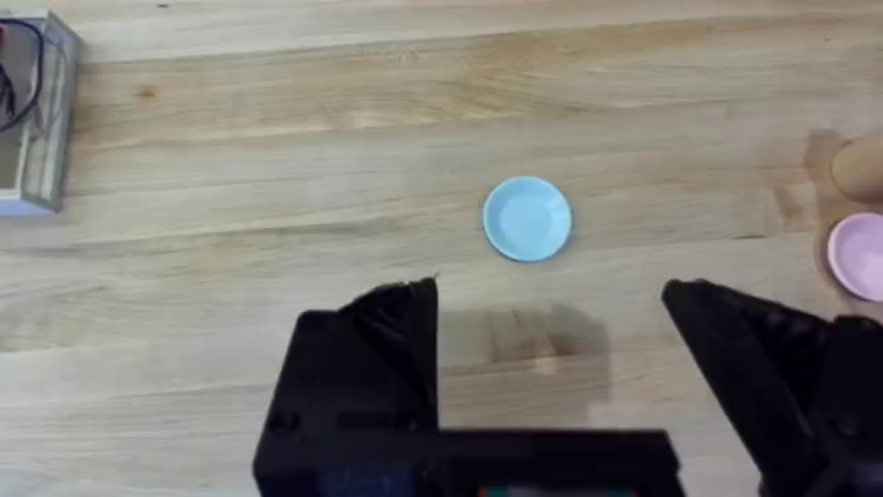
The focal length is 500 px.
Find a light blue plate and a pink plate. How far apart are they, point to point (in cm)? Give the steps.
Light blue plate: pixel (526, 218), depth ~ 46.3 cm
Pink plate: pixel (857, 234), depth ~ 45.7 cm
Gap in the image plane ~ 30.1 cm
Depth gap = 46.3 - 45.7 = 0.6 cm
Total distance = sqrt(gap in the image plane**2 + depth gap**2) = sqrt(30.1**2 + 0.6**2) = 30.1 cm
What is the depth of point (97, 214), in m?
0.47
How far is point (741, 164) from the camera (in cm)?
47.8
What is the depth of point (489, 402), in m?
0.43
